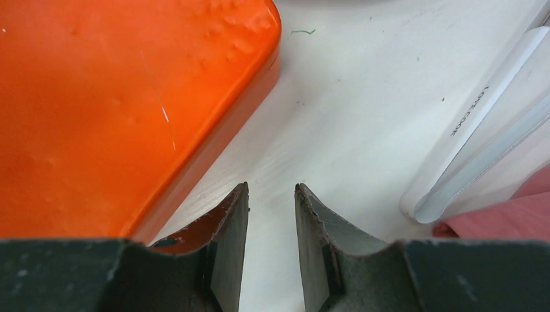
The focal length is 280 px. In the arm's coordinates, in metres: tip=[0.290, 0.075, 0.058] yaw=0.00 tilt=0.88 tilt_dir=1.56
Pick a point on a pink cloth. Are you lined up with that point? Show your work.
Pink cloth: pixel (516, 219)
Spot straight below the gripper: (270, 179)
Gap right in the image ≈ 0.151 m
Gap up in the image ≈ -0.022 m
Image right, in the arm's axes = (cos(yaw), sin(yaw)) = (cos(0.00), sin(0.00)) = (1.000, 0.000)
Image up, in the arm's axes = (-sin(yaw), cos(yaw)) = (0.000, 1.000)
Move = gap right × image right + gap up × image up = 0.151 × (1.000, 0.000) + (-0.022) × (0.000, 1.000) = (0.151, -0.022) m
Goal = tip + move = (0.290, 0.075) + (0.151, -0.022) = (0.441, 0.053) m
Distance to move = √(0.151² + (-0.022)²) = 0.153 m
Lined up (within 0.02 m)? 0.153 ≥ 0.02, so no
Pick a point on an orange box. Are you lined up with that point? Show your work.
Orange box: pixel (138, 78)
Spot straight below the gripper: (270, 179)
Gap right in the image ≈ -0.065 m
Gap up in the image ≈ 0.055 m
Image right, in the arm's axes = (cos(yaw), sin(yaw)) = (cos(0.00), sin(0.00)) = (1.000, 0.000)
Image up, in the arm's axes = (-sin(yaw), cos(yaw)) = (0.000, 1.000)
Move = gap right × image right + gap up × image up = -0.065 × (1.000, 0.000) + 0.055 × (0.000, 1.000) = (-0.065, 0.055) m
Goal = tip + move = (0.290, 0.075) + (-0.065, 0.055) = (0.225, 0.130) m
Distance to move = √((-0.065)² + 0.055²) = 0.085 m
Lined up (within 0.02 m)? 0.085 ≥ 0.02, so no
